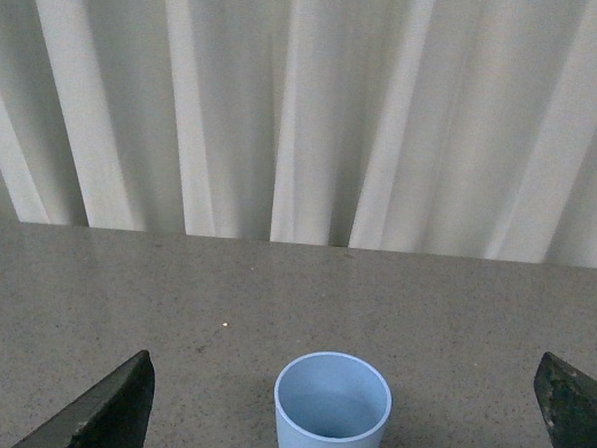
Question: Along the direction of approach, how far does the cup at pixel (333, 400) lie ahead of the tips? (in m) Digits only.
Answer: 0.185

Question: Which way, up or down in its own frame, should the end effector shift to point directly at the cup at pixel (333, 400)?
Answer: down

